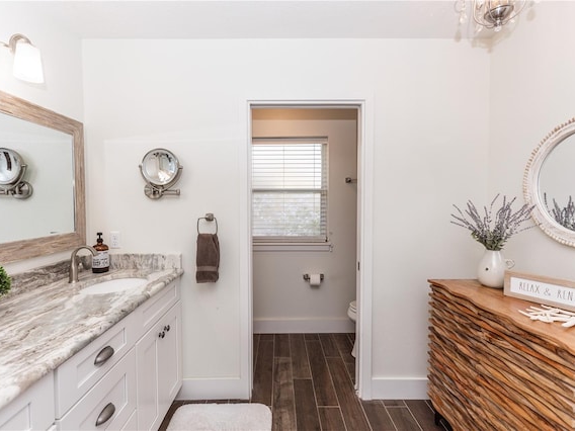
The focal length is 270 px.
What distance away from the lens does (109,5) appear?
1536 mm

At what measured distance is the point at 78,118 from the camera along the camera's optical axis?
177 centimetres

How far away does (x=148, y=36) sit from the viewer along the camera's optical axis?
180cm

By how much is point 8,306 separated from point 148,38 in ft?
5.76

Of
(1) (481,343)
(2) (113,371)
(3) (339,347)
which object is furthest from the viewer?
(3) (339,347)

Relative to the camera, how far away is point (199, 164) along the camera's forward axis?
1857 millimetres

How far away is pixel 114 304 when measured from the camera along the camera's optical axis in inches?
47.1

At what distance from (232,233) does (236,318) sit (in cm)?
61

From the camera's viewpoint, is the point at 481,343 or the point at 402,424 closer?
the point at 481,343

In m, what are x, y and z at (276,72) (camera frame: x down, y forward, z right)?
(-0.98, 1.85, -0.08)

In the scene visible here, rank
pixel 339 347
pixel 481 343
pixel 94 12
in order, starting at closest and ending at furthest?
pixel 481 343
pixel 94 12
pixel 339 347

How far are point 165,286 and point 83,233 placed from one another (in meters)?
0.73

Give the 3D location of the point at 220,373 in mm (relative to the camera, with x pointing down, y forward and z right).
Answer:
(1128, 1910, -482)

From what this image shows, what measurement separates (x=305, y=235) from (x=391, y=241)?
1.17m

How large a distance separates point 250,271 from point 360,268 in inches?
31.0

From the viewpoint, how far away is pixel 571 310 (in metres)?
1.18

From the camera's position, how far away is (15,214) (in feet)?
4.38

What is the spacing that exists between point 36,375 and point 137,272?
1.08 m

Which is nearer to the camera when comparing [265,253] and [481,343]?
[481,343]

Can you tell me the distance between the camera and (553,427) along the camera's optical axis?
3.26ft

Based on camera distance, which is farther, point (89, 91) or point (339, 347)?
point (339, 347)

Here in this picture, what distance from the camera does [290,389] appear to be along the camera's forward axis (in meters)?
2.01

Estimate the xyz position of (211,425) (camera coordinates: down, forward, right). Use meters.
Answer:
(1.28, 1.63, -0.47)
